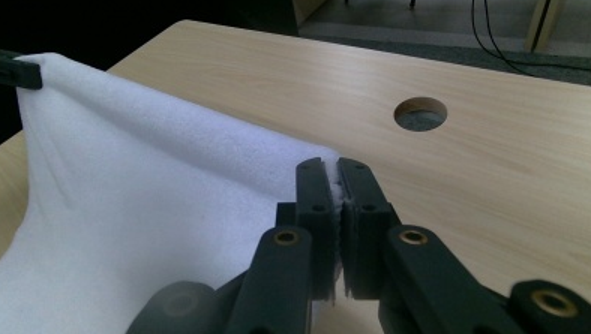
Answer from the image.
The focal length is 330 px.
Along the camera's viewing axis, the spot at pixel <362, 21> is 1830mm out.
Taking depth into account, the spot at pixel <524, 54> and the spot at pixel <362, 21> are 846mm apart.
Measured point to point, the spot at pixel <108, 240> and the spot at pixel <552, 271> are 310mm apart.
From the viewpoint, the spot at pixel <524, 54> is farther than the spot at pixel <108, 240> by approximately 1055mm.
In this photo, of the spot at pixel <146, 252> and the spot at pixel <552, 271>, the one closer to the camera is the spot at pixel <552, 271>.
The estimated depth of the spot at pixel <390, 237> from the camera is 70mm.
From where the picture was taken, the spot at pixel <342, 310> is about 219mm away.
